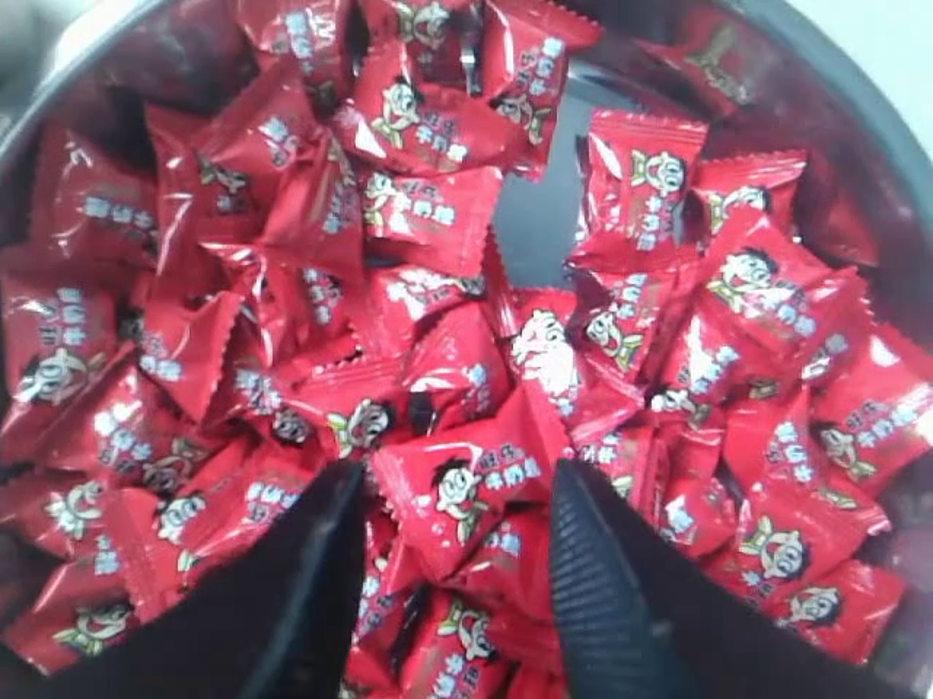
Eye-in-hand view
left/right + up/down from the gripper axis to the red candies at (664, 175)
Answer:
Right by 5.0 centimeters, then up by 4.3 centimeters.
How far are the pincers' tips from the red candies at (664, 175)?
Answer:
Roughly 9.8 centimeters.
